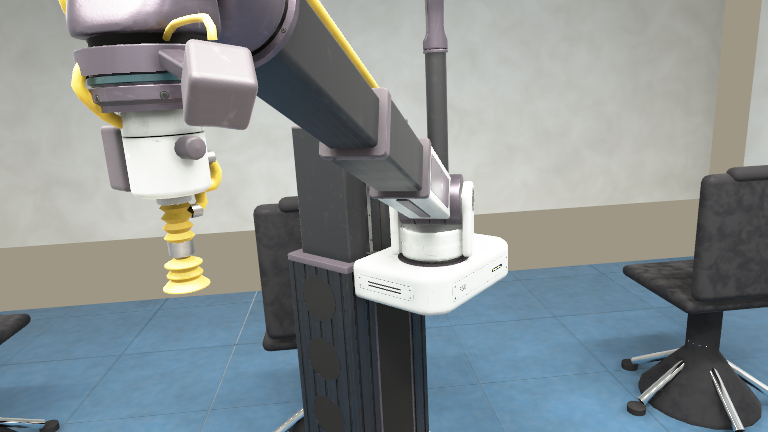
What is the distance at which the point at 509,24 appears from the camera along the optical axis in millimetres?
5040

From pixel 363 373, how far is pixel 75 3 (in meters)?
1.121

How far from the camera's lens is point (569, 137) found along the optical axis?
5.352 meters

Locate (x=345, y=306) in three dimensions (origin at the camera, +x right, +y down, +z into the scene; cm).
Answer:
(-8.9, 20.8, 118.8)

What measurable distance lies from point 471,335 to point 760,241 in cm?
142.7

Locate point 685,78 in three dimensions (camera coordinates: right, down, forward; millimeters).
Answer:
(3107, -1417, 5323)

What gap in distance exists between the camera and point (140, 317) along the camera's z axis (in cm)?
324.8

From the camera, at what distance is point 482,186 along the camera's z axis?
5.386m

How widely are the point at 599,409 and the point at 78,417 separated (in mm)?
2201

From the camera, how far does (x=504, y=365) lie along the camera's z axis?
97.28 inches

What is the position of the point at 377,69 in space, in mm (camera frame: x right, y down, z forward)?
(-63, -1424, 5022)

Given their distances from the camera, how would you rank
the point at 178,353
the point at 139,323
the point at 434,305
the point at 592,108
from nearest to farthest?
the point at 434,305 < the point at 178,353 < the point at 139,323 < the point at 592,108

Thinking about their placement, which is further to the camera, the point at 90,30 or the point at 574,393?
the point at 574,393

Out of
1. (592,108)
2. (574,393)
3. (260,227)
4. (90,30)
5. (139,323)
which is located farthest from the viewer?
(592,108)

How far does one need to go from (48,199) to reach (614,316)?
507.1cm

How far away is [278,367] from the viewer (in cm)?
255.9

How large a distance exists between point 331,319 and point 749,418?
175.2 centimetres

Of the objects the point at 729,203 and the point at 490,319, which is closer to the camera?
the point at 729,203

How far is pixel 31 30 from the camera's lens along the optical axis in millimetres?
4668

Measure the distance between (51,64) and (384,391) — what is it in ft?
16.229

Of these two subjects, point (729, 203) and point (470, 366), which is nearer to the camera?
point (729, 203)

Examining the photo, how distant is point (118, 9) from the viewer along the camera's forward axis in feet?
0.750

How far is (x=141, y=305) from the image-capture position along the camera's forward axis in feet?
11.290
